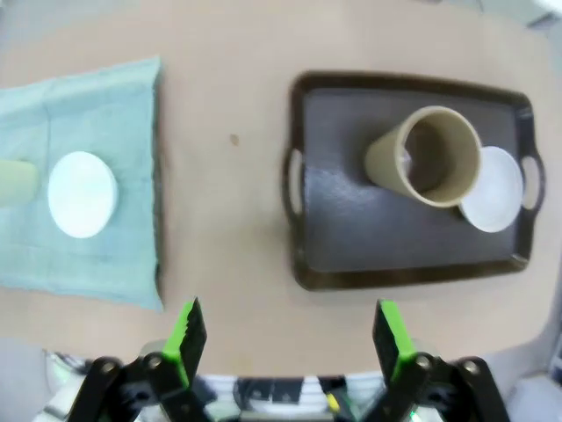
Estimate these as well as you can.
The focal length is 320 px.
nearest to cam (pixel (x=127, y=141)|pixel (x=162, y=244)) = Pixel (x=127, y=141).
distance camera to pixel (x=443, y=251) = 39.0 cm.
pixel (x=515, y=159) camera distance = 35.5 cm.
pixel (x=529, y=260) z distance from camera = 37.1 cm.
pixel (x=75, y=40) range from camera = 37.4 cm.
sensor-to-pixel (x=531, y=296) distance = 38.0 cm.
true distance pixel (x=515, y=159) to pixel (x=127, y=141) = 52.7 cm.
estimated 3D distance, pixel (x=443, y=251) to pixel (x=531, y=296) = 20.0 cm.
